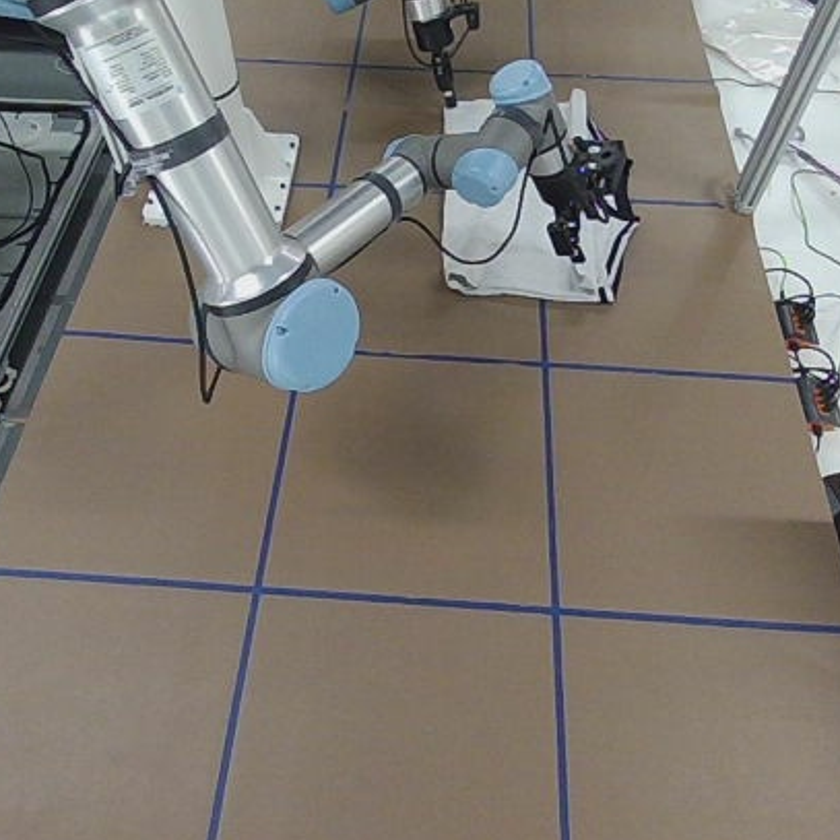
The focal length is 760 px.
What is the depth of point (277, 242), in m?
0.740
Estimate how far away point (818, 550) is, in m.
1.057
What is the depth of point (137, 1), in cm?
60.4
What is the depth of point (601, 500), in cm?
110.2
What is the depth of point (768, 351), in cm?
125.8
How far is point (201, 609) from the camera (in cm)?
100.8
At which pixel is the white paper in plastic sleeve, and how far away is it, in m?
(756, 27), 1.977 m
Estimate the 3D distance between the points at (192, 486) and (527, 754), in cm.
57.6
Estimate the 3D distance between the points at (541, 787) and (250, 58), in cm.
154.8
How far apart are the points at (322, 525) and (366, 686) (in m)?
0.227
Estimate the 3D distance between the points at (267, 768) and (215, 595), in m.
0.226
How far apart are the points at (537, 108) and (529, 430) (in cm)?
46.5
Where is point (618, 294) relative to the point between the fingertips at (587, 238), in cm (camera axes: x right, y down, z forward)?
7.6, 8.0, 9.3
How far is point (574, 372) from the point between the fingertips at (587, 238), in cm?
21.6
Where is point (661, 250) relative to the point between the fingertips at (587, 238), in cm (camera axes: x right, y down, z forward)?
17.6, -0.8, 16.7
